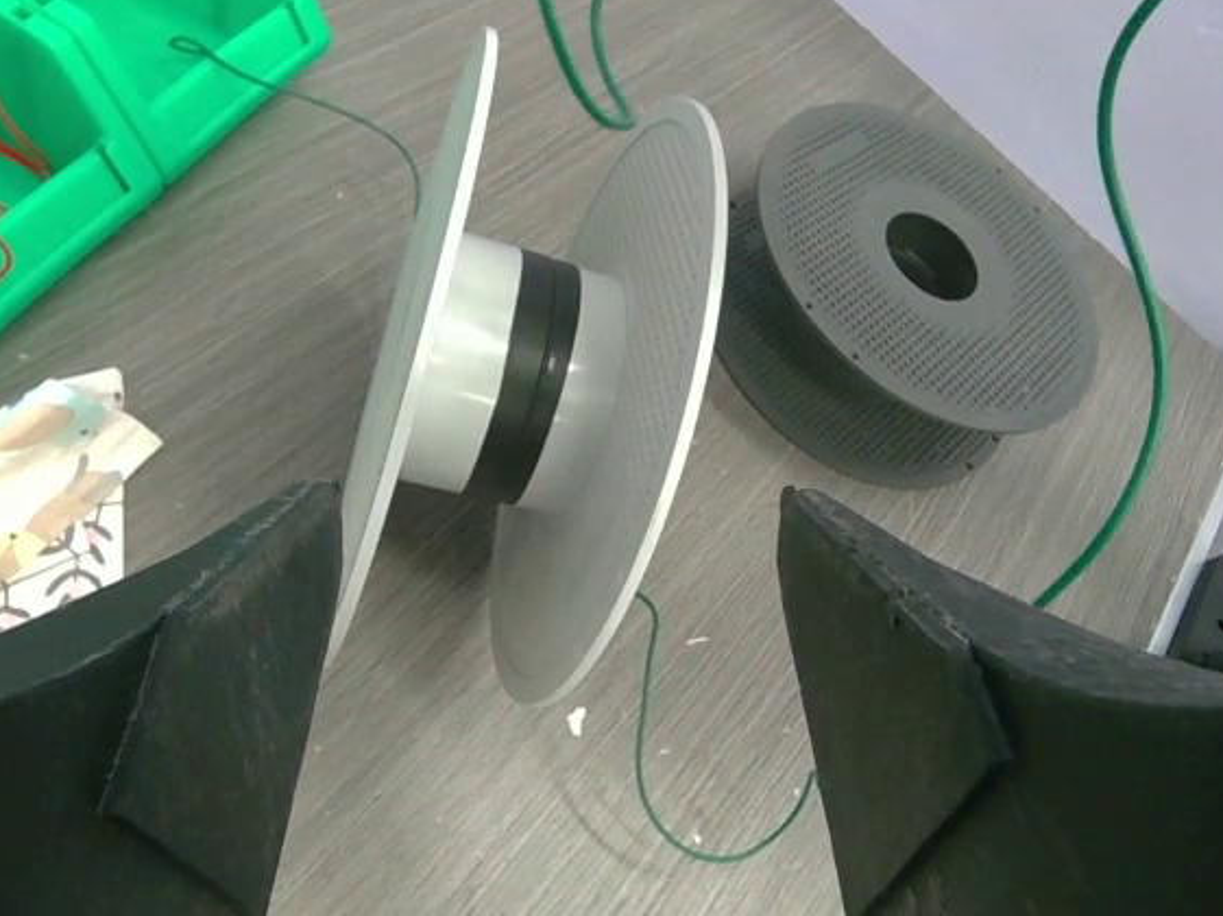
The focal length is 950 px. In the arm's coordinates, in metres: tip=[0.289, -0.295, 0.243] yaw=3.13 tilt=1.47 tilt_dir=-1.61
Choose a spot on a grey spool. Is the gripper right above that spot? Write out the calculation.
Grey spool: at (910, 339)
Where the gripper would land: (355, 793)
Error right in the picture ≈ 0.217 m
Error up in the picture ≈ 0.197 m
Picture right, in the arm's axes = (cos(yaw), sin(yaw)) = (cos(3.13), sin(3.13)) = (-1.000, 0.012)
Picture up, in the arm's axes = (-sin(yaw), cos(yaw)) = (-0.012, -1.000)
Move = error right × picture right + error up × picture up = 0.217 × (-1.000, 0.012) + 0.197 × (-0.012, -1.000) = (-0.219, -0.194) m
New position = tip + move = (0.289, -0.295) + (-0.219, -0.194) = (0.070, -0.489) m
Distance to move = √((-0.219)² + (-0.194)²) = 0.293 m
Lined up (within 0.02 m)? 0.293 ≥ 0.02, so no
